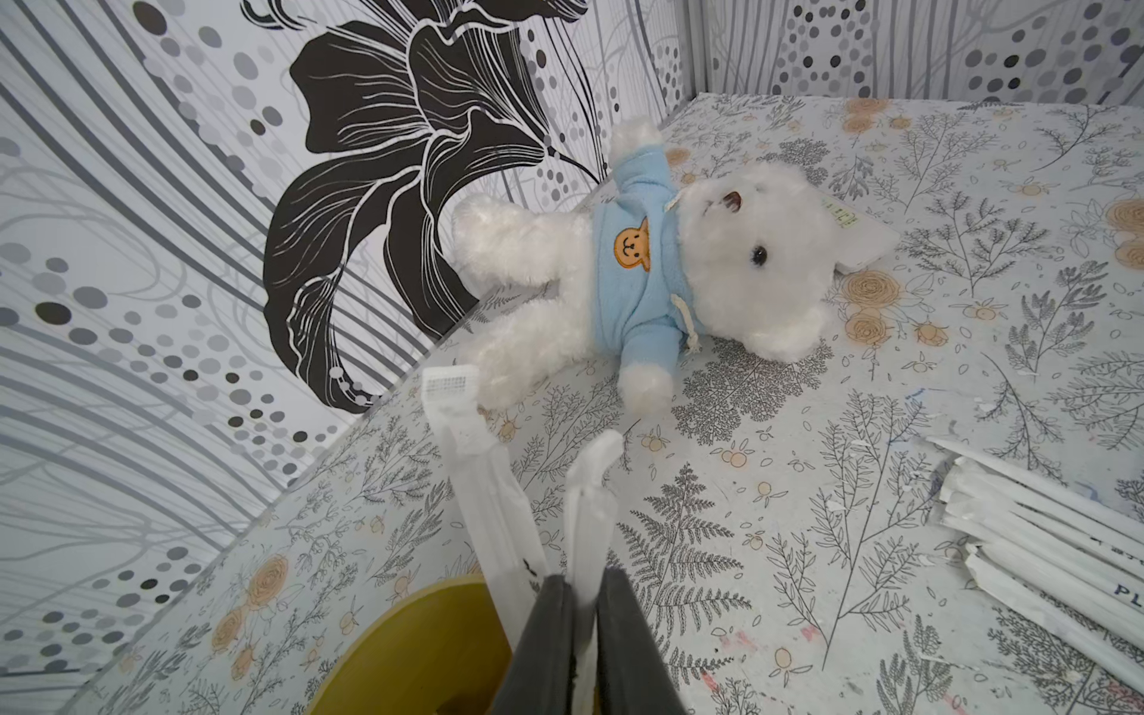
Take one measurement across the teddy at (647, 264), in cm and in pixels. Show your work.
Real size: about 26.2 cm
Edges: (493, 322), (820, 201)
Size in the image = sqrt((820 - 493)^2 + (322 - 201)^2) = 349 px
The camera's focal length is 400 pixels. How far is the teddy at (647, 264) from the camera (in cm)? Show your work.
Depth = focal length * real size / size in the image = 400 * 26.2 / 349 = 30.0 cm
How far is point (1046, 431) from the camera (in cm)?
24.2
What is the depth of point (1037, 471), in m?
0.233
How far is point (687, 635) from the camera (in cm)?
23.9
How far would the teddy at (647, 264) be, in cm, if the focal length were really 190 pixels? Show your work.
Depth = focal length * real size / size in the image = 190 * 26.2 / 349 = 14.3 cm
